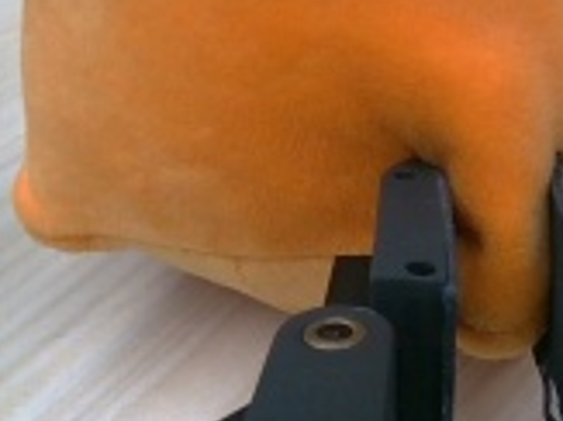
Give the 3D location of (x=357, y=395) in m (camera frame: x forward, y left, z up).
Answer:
(0.061, -0.006, -0.015)

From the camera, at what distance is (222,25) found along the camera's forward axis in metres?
0.09

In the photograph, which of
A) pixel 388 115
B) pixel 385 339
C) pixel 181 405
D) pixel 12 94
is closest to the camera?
pixel 385 339

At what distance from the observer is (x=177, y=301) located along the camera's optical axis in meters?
0.17

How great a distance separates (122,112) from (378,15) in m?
0.04

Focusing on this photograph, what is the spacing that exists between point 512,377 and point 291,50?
0.275 feet

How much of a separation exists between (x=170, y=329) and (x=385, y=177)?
0.09 meters

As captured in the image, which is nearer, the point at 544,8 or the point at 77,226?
the point at 544,8

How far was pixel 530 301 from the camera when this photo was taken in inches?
3.53

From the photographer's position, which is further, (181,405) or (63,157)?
(181,405)

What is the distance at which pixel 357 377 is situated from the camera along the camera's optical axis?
0.06 meters

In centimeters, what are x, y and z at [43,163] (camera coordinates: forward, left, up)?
(12.9, 3.7, 0.8)

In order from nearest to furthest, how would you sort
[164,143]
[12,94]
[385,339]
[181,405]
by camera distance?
[385,339], [164,143], [181,405], [12,94]

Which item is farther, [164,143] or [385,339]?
[164,143]

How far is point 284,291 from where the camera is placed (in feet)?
0.40

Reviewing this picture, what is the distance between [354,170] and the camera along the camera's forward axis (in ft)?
0.32

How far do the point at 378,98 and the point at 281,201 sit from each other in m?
0.02

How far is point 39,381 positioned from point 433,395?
11.4cm

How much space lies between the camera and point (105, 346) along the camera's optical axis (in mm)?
171

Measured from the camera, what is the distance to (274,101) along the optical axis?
0.314ft

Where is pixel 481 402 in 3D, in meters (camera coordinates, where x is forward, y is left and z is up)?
(0.139, -0.038, -0.036)

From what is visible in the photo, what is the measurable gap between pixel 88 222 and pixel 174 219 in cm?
2.3

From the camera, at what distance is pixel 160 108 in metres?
0.12
